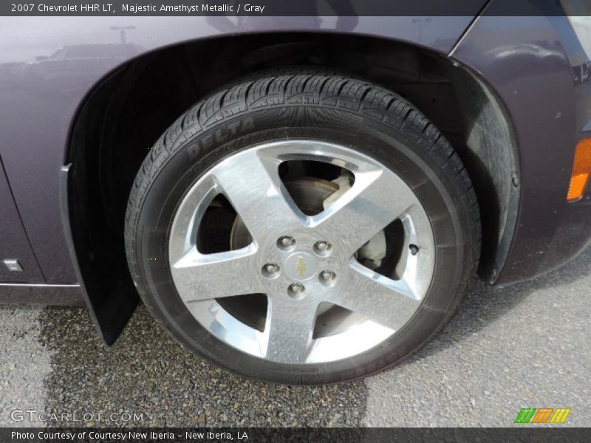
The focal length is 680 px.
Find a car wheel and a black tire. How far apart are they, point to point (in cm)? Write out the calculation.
Car wheel: at (303, 229), depth ≈ 119.0 cm
Black tire: at (303, 119), depth ≈ 113.2 cm
Offset across the image ≈ 18.4 cm
Depth offset = 119.0 - 113.2 = 5.8 cm
Straight-line distance = sqrt(offset across the image^2 + depth offset^2) = sqrt(18.4^2 + 5.8^2) = 19.3 cm
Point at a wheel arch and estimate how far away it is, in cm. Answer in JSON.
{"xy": [188, 81], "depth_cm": 137.3}
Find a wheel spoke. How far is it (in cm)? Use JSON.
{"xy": [365, 208], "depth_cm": 118.7}
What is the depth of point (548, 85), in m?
1.113
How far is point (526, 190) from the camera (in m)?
1.199
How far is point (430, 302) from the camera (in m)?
1.263
